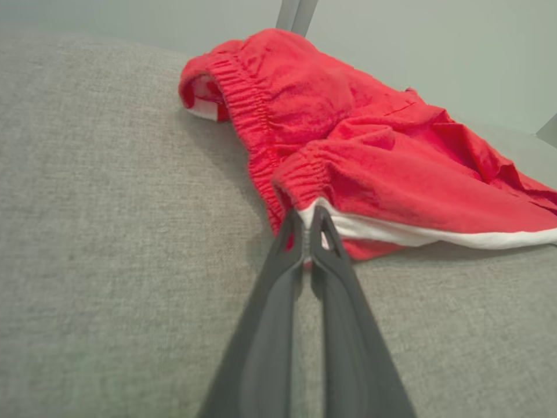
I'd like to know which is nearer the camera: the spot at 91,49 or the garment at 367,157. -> garment at 367,157
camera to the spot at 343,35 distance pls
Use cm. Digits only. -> 55.8
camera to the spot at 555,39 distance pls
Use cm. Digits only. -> 63.8
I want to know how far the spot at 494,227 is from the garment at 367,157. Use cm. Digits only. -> 10.2
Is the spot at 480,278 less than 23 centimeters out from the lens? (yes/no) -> yes
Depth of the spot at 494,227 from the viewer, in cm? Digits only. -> 16.1
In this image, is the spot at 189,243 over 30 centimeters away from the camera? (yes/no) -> no
